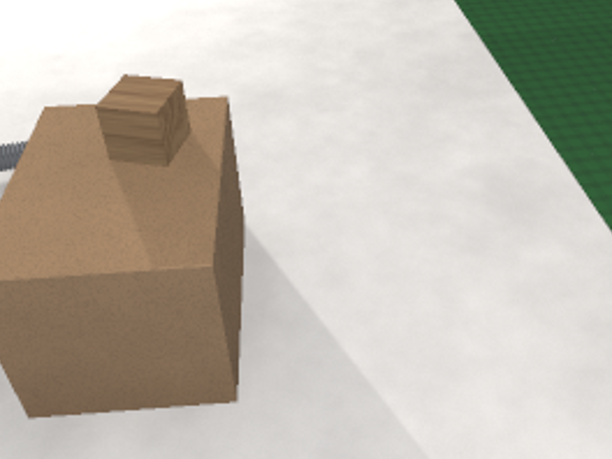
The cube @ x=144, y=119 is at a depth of 0.34 m.
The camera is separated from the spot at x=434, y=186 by 0.49 m.
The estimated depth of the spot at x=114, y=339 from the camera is 0.33 m.
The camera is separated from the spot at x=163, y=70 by 0.63 m.
